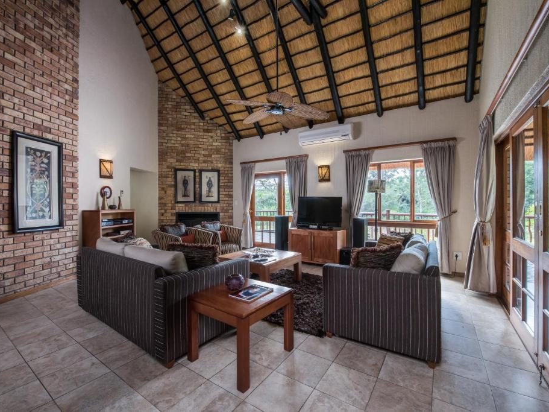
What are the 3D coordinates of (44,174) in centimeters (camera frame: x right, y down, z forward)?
(-327, -46, 375)

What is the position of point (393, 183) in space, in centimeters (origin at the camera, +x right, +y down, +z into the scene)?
(236, -44, 501)

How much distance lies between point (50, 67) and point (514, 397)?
6225mm

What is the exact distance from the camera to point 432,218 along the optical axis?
4.64 m

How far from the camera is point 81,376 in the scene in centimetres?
189

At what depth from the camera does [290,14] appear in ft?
13.2

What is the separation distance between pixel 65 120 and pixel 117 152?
1.12 metres

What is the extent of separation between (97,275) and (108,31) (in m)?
4.85

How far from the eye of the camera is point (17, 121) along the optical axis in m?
3.42

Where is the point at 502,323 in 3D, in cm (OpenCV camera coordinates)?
(237, 122, 260)

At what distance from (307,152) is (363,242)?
2374 millimetres

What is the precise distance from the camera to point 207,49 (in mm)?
5106

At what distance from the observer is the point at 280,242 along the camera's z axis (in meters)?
5.60

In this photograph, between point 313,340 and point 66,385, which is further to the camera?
point 313,340

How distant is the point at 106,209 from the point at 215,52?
3625mm

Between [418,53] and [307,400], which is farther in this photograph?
[418,53]

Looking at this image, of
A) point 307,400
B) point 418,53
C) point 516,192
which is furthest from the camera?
point 418,53

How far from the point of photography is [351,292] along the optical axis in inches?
85.1

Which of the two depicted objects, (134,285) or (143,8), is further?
(143,8)

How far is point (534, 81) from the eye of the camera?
1822 mm

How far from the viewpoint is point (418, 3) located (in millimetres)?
3328

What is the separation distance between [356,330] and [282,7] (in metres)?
4.58

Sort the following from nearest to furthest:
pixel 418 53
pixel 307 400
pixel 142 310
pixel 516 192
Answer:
pixel 307 400 < pixel 142 310 < pixel 516 192 < pixel 418 53
